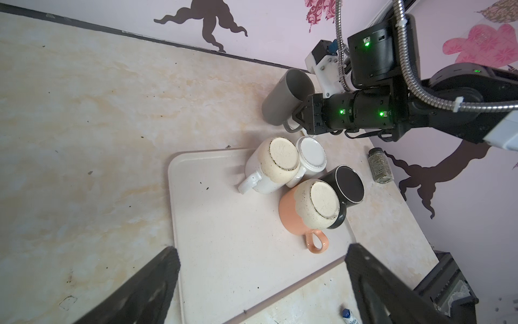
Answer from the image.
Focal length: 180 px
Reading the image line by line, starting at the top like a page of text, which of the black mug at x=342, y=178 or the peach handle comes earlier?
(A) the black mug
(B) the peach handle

A

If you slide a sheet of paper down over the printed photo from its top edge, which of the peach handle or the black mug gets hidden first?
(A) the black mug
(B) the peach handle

A

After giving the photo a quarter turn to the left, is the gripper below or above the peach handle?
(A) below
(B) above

A

